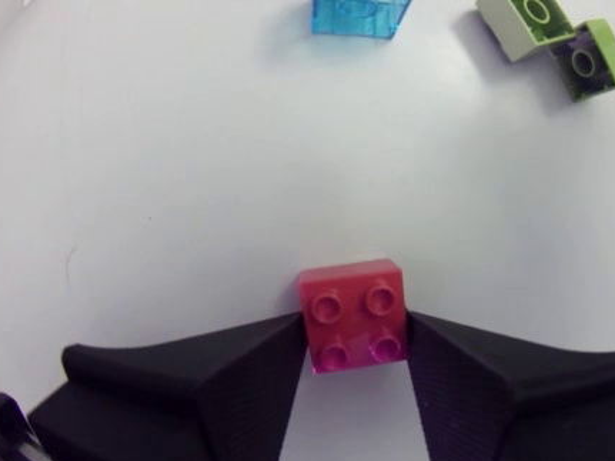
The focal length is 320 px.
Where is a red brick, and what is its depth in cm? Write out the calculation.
Position in the image: (356, 306)
Edges: (305, 322), (404, 309)
Size in pixels = √((404 - 305)² + (322 - 309)²) = 100 px
Physical size ≈ 3.1 cm
Depth = focal length · physical size / size in pixels = 320 · 3.1 / 100 = 9.9 cm
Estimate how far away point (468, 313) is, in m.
0.12
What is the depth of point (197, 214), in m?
0.11
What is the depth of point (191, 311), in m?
0.11
